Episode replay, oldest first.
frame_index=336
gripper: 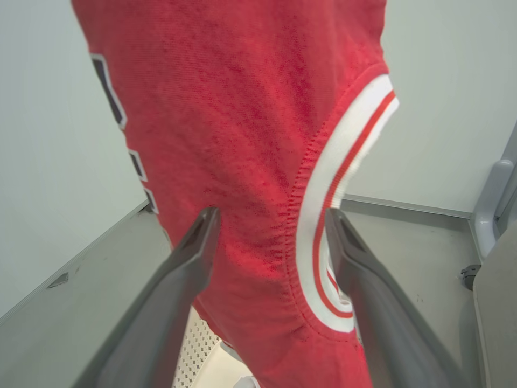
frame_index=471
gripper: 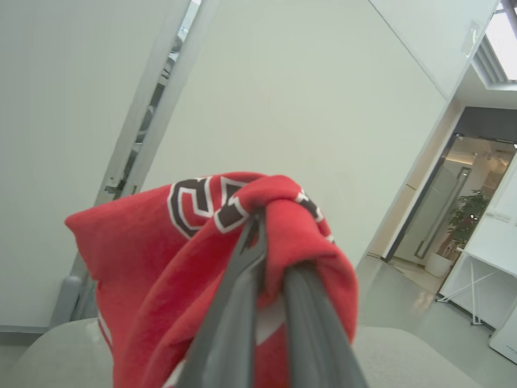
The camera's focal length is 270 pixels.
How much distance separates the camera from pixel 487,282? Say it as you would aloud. two hundred seventy-five centimetres
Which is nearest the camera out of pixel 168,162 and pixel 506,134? pixel 168,162
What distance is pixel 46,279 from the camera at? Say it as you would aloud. sixty-one centimetres
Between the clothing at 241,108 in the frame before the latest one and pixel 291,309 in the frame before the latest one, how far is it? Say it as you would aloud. nine centimetres
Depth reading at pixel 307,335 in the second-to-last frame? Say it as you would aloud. thirteen centimetres
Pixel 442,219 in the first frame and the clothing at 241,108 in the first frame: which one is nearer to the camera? the clothing at 241,108 in the first frame
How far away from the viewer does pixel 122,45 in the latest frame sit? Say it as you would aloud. fifty-three centimetres
